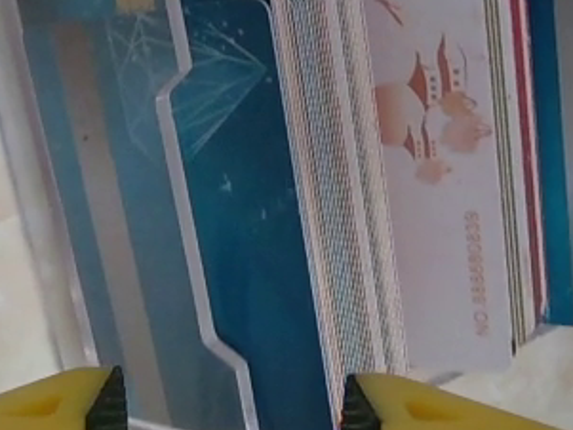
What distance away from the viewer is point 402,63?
0.449ft

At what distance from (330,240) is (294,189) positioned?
13mm

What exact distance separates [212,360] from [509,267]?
0.061 meters

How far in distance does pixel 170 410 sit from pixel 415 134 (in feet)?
0.246

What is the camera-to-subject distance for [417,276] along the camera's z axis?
0.149 meters

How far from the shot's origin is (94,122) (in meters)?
0.134

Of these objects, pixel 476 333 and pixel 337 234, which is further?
pixel 476 333

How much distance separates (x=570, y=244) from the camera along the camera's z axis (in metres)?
0.165

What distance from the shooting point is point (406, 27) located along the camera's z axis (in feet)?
0.440

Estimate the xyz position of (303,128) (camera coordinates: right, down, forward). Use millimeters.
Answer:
(3, -14, 121)

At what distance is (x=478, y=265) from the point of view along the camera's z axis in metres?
0.149

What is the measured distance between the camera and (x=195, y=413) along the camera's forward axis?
6.00 inches

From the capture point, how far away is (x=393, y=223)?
0.479 ft

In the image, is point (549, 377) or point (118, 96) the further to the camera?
point (549, 377)

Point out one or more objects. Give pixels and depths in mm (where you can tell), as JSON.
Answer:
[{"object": "credit cards", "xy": [434, 149], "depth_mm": 141}, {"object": "clear rack", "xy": [16, 149]}]

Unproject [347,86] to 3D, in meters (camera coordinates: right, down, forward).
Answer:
(0.010, -0.022, 0.126)

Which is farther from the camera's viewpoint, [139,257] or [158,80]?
[139,257]

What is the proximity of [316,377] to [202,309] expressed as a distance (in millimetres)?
24
